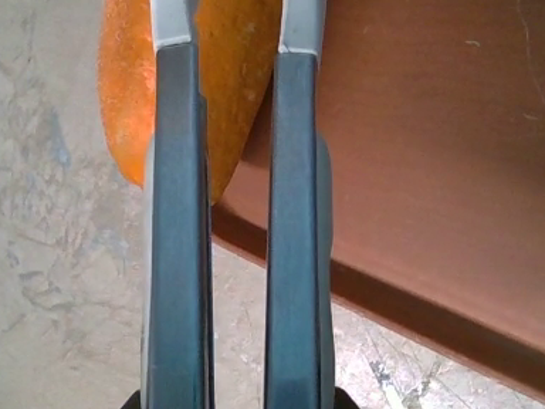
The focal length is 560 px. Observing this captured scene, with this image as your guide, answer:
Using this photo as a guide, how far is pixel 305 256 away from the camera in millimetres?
85

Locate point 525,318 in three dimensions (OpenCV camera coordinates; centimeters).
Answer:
(6.9, 3.1, 15.6)

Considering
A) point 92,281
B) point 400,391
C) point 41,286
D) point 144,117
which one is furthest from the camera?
point 41,286

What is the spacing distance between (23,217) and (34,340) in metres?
0.069

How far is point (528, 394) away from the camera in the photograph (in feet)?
0.474

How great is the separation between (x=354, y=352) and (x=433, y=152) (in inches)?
2.80

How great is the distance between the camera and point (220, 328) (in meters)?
0.222

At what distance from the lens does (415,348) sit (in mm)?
176

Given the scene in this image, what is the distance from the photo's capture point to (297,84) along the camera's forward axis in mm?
94

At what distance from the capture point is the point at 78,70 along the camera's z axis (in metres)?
0.271

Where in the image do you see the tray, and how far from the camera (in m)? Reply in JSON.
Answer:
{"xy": [487, 102], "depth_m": 0.160}

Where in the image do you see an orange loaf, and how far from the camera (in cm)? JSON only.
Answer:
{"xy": [129, 88], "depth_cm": 15.0}

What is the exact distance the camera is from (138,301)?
0.820ft

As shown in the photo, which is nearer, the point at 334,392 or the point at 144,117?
the point at 334,392

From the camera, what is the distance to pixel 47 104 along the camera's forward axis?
0.287 metres

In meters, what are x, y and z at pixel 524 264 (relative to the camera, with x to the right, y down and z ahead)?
(0.068, 0.017, 0.156)

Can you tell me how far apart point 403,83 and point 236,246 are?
0.079 meters

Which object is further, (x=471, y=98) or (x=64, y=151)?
(x=64, y=151)
